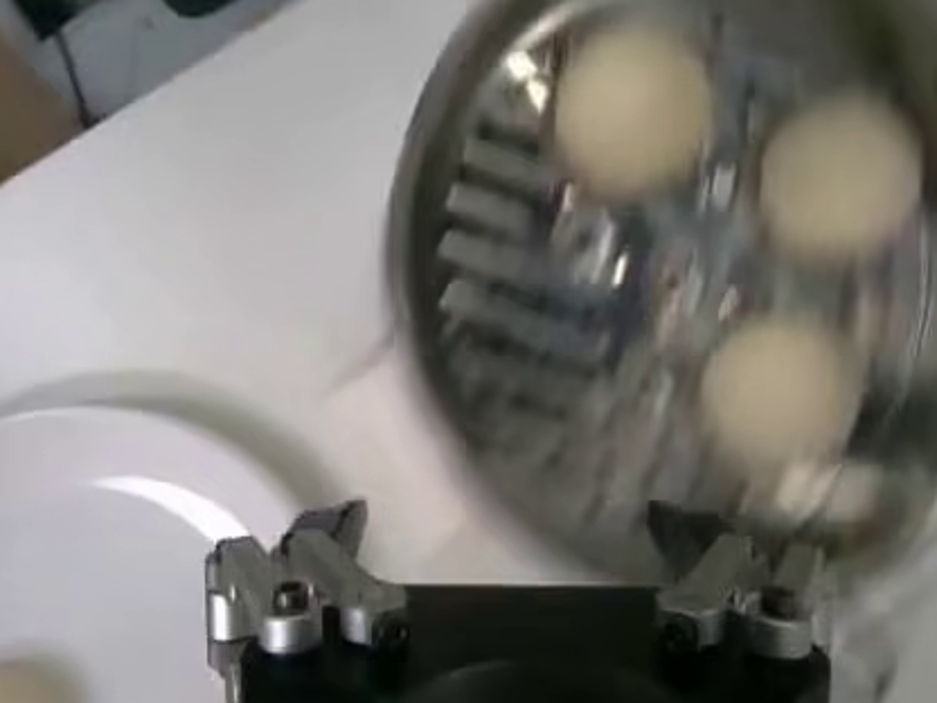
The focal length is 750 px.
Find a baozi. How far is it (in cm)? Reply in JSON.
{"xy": [636, 111], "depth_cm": 34.7}
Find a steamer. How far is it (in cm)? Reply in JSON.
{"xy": [467, 330], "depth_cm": 35.0}
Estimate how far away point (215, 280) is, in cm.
47.2
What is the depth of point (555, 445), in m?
0.358
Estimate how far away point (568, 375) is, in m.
0.360
